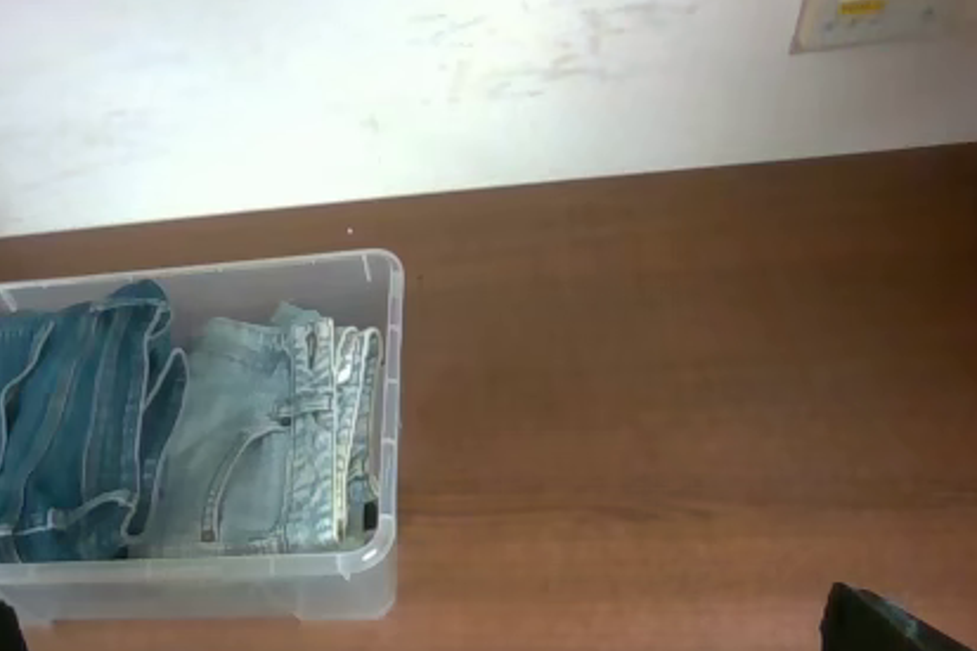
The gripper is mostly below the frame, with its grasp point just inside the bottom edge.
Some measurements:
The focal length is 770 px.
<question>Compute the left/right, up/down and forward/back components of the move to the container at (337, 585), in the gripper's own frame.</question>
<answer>Left by 3.7 centimeters / down by 27.2 centimeters / forward by 32.6 centimeters.</answer>
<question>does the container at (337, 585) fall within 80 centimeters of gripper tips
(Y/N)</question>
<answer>Y.</answer>
